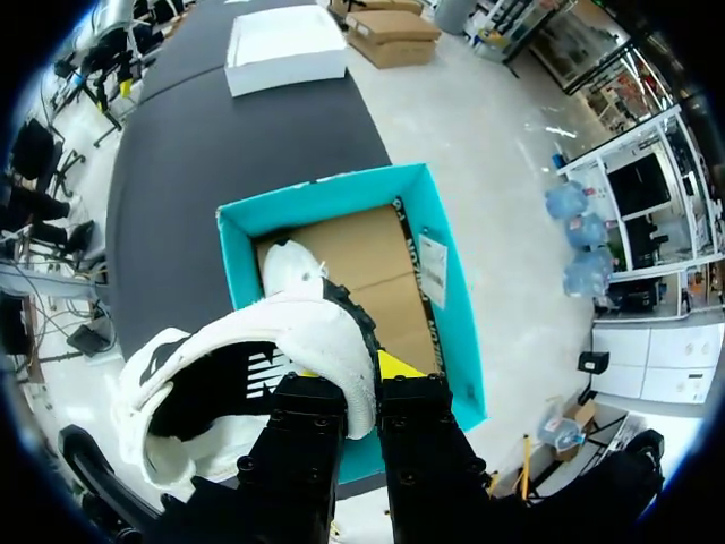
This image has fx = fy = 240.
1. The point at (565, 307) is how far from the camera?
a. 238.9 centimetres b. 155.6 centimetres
b
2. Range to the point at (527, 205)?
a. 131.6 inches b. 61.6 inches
b
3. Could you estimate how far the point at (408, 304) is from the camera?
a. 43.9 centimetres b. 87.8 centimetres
a
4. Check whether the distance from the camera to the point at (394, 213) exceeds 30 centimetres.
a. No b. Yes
b
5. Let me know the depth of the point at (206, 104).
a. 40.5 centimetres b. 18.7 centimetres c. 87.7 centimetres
a
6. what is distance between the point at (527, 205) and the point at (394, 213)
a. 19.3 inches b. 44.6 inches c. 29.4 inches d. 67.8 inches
d
